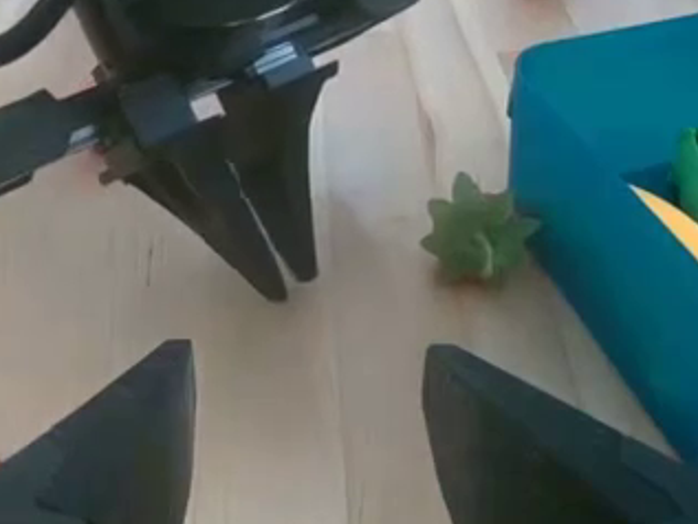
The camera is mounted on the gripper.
Between pixel column 102, row 498 and pixel column 247, row 492, the greater distance from the camera belongs to pixel column 247, row 492.
From pixel column 102, row 498 to pixel column 67, row 456 it is 0.9 cm.
Pixel column 67, row 456 lies at roughly 6.5 cm from the camera.
Pixel column 540, row 520 lies at roughly 7.8 cm from the camera.
Between pixel column 630, row 408 and pixel column 390, row 153, the one lying at greater depth is pixel column 390, row 153.
The camera sees pixel column 285, row 62 at a depth of 24.2 cm.
In the real scene, pixel column 390, row 153 and pixel column 285, row 62 are separated by 11.0 cm, point to point.
